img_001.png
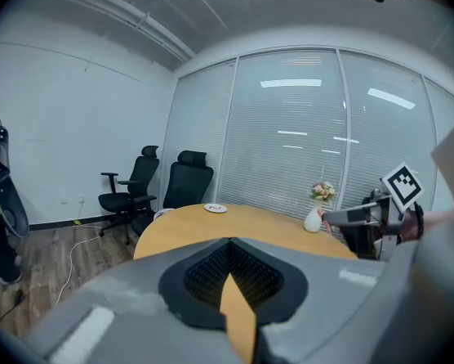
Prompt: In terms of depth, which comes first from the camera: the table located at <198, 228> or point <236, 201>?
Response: table located at <198, 228>

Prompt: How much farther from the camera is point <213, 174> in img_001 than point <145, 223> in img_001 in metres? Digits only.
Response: 0.314

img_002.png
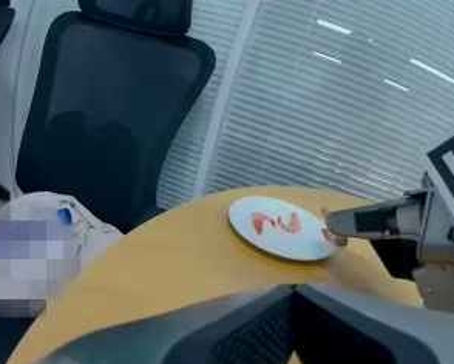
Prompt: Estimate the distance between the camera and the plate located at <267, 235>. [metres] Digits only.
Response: 0.283

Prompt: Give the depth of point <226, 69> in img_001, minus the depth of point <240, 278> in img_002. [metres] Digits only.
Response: 0.928

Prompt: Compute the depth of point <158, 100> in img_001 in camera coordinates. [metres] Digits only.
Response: 1.582

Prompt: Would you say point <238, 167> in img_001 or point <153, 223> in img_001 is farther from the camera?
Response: point <238, 167> in img_001

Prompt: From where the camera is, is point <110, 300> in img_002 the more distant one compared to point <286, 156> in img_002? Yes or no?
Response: no

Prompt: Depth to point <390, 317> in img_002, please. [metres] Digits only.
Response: 0.063

